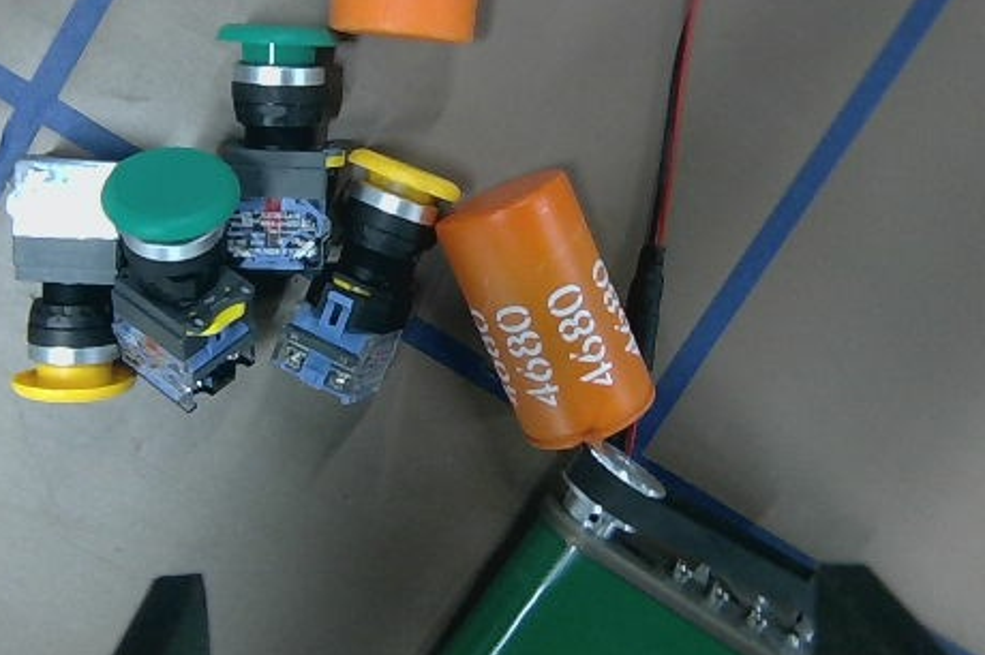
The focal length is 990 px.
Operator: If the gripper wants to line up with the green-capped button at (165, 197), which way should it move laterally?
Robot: left
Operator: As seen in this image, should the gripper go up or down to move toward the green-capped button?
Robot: up
